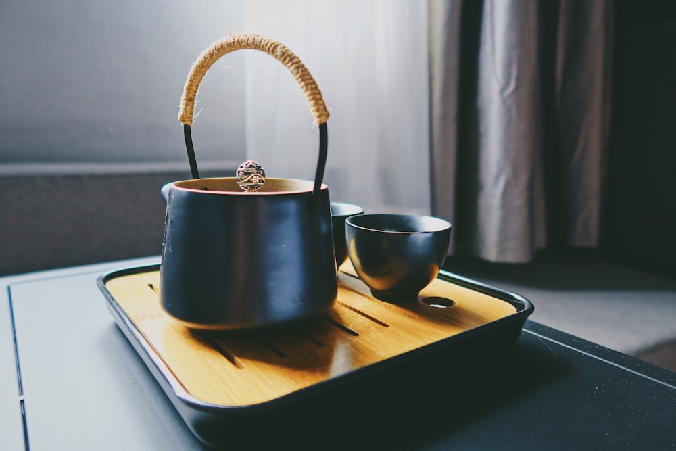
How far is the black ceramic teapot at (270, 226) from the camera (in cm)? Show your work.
Edge pixels: (248, 35), (248, 328)
Physical size ≈ 20.3 cm
Size in pixels = 328 - 35 = 293 px
Focal length ≈ 460 px
Depth = focal length * physical size / size in pixels = 460 * 20.3 / 293 = 31.9 cm
